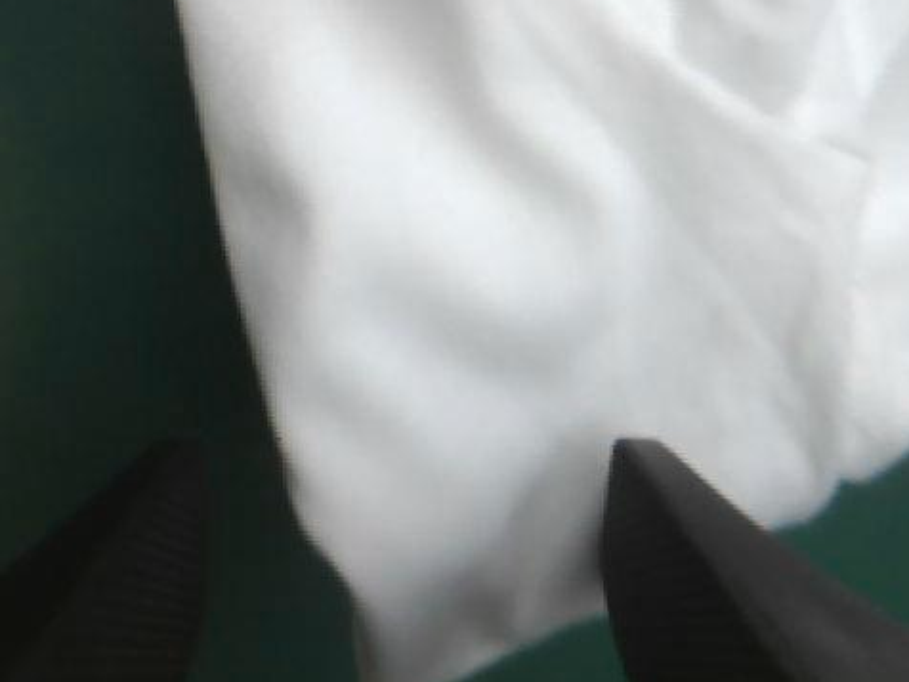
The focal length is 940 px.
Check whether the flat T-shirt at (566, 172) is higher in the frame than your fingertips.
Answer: Yes
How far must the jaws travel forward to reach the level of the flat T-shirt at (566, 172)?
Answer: Approx. 0.012 m
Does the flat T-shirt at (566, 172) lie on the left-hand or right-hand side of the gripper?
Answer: Right
